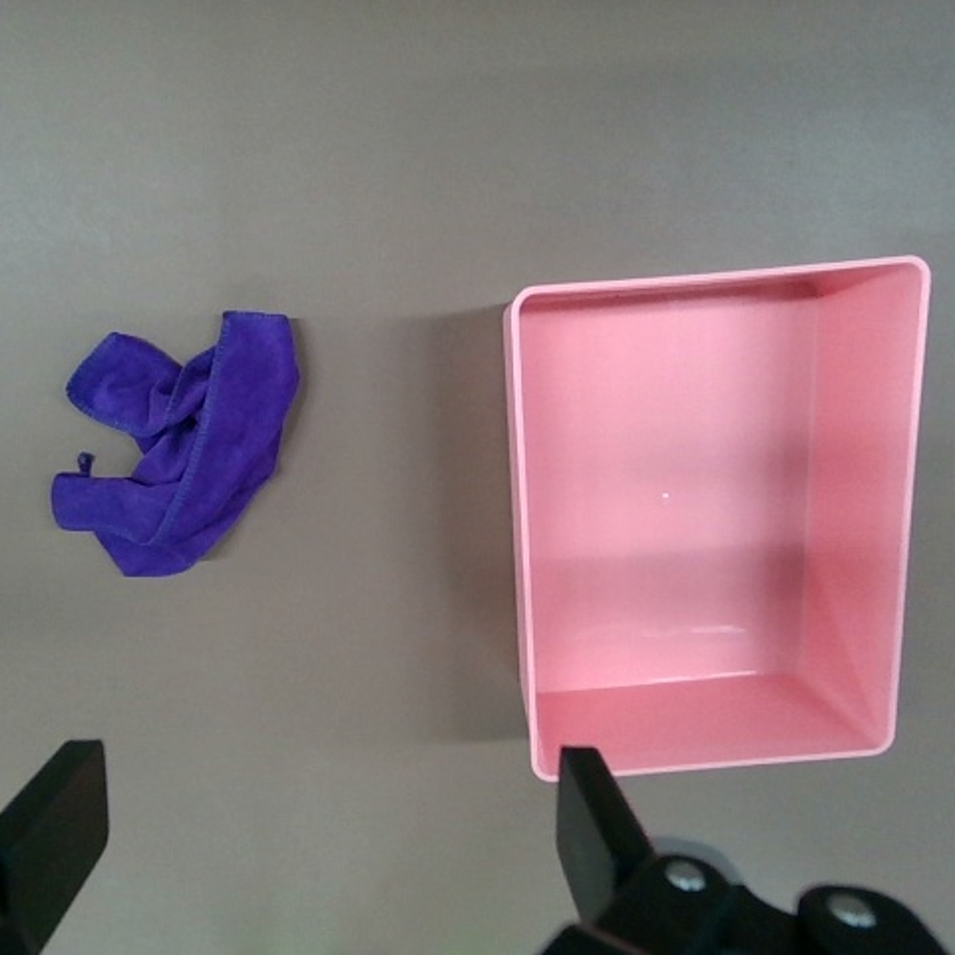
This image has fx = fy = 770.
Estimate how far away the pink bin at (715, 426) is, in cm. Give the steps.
Actual size ≈ 32.8 cm
Edge pixels: (715, 276), (737, 763)
Size in pixels = √((737 − 715)² + (763 − 276)²) = 487 px
Depth = focal length × actual size / size in pixels = 770 × 32.8 / 487 = 51.9 cm
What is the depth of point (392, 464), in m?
0.563
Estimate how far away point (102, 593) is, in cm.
58.5
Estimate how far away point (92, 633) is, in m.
0.593
